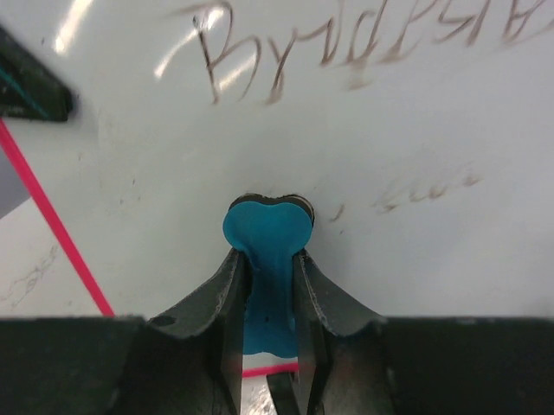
**Question:** How much distance separates the camera from the spot at (81, 179)? Give it in millimeters. Leave out the unit.
**Answer:** 143

**Question:** Depth reading at the blue eraser near (267, 232)? Give it in millimeters. Leave out the unit.
**Answer:** 131

**Question:** Is it the case that the spot at (254, 328) lies farther from the camera than the spot at (410, 235)?
**Answer:** no

**Question:** distance from camera to the spot at (184, 212)? Give it in millimeters. Leave out the unit.
**Answer:** 153

**Question:** I want to know how far the spot at (517, 44) is from the camera. Give it in millimeters. Leave out the unit.
**Answer:** 126

**Question:** Work out how far the spot at (257, 36) is from the camera's viewpoint. Give it in millimeters. Leave out the unit.
**Answer:** 121

**Question:** What is the Euclidean distance between the spot at (81, 179) and the blue eraser near (267, 232)? Give it in millimeters. Leave out the unit.
**Answer:** 83

